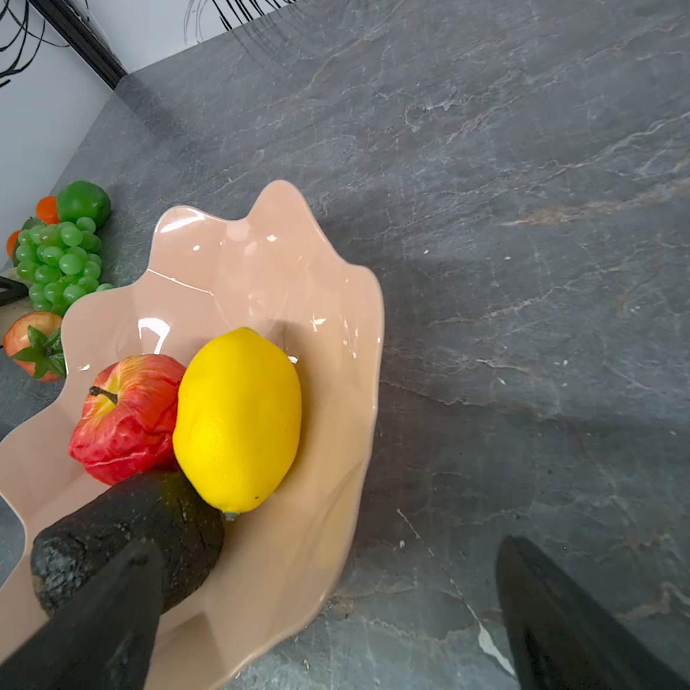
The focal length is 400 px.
If a cloth were dragged sideways across the view toward the left, which would be the final one it met, the streaked red plastic apple or the glossy yellow lemon?
the streaked red plastic apple
Would the centre of the photo get closer to the glossy yellow lemon if the glossy yellow lemon were nudged slightly rightward?
yes
A puck slides from the streaked red plastic apple horizontally toward the left border of the image. Will it go over the image's central vertical line?
no
